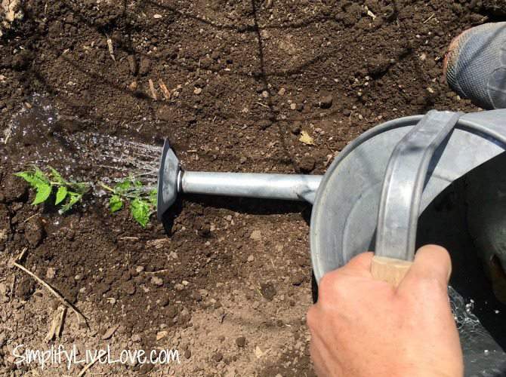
How far is the watering can spout at (229, 184) from the wooden grip on handle at (390, 269)?
1. 0.216 m
2. 0.484 m
3. 0.144 m
4. 0.323 m
4

Which is further into the scene, the twig on soil at (54, 293) or the watering can handle at (407, 194)?
1. the twig on soil
2. the watering can handle
1

Would the wooden grip on handle at (390, 269) be farther from the viewpoint than the green leaf at (32, 179)?
1. No
2. Yes
1

How far does pixel (199, 209) lie from the point of view of this shot?
1. 0.421 m
2. 0.803 m
2

distance the green leaf at (32, 179) and the watering can handle at (407, 194)
1. 0.279 m
2. 0.539 m
2

Say how far pixel (199, 209) is from the twig on soil at (54, 293).
1. 0.225 m
2. 0.405 m
1

